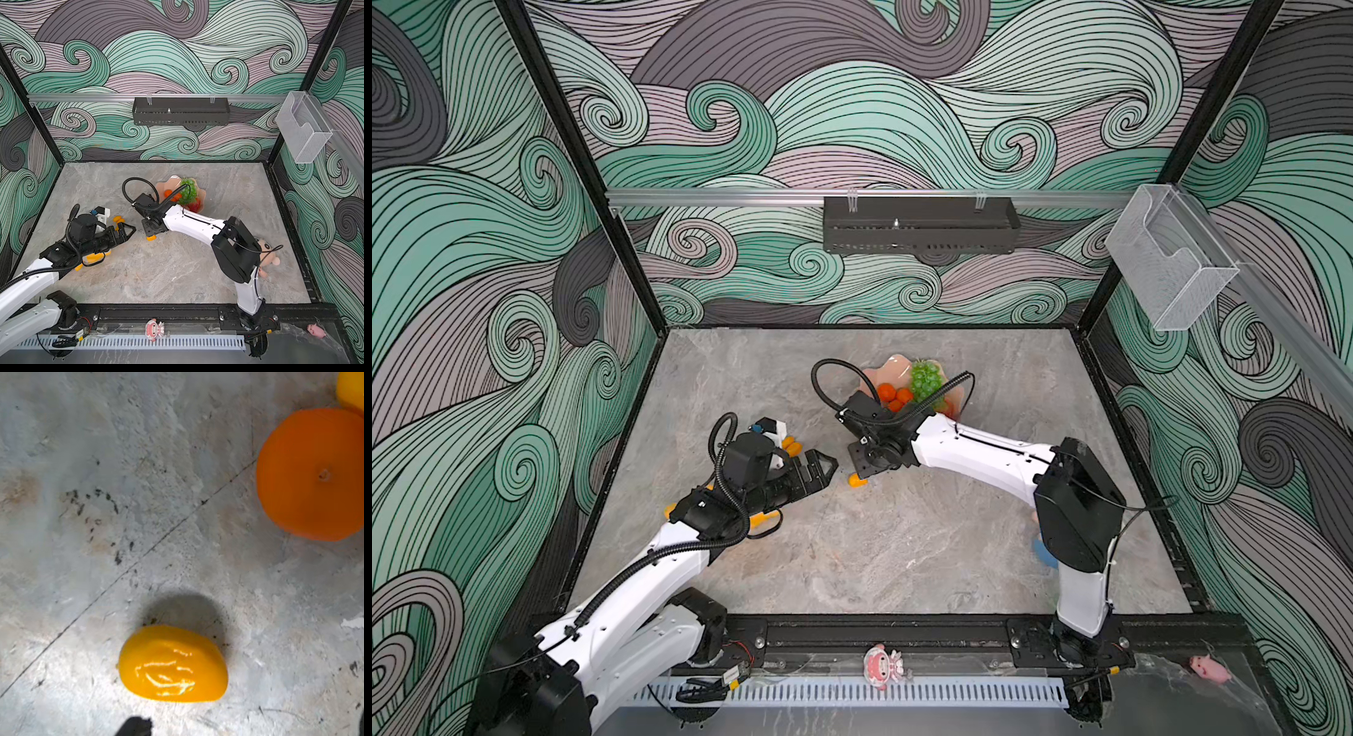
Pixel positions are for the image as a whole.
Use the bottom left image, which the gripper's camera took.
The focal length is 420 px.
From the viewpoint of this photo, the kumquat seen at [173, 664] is 14.9 cm away.
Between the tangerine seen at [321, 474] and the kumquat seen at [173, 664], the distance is 7.7 cm.
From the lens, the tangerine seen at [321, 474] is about 12.3 cm away.
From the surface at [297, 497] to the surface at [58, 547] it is 9.3 cm.
